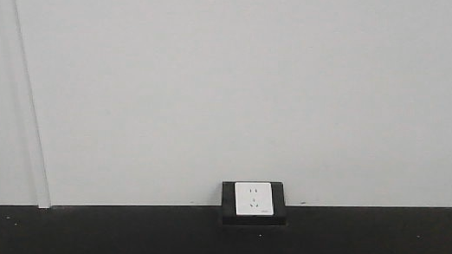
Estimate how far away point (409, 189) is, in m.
1.052
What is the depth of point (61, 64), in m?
0.922
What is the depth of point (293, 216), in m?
1.024
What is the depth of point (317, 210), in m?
1.044
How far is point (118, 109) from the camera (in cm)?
95.5
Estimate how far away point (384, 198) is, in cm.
106.2
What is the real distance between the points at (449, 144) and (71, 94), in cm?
87.5
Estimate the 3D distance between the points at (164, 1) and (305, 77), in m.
0.339
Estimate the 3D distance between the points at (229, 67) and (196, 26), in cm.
10.9
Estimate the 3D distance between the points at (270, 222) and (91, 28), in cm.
57.2
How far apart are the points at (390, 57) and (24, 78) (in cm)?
79.1
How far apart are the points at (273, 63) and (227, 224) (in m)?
0.372
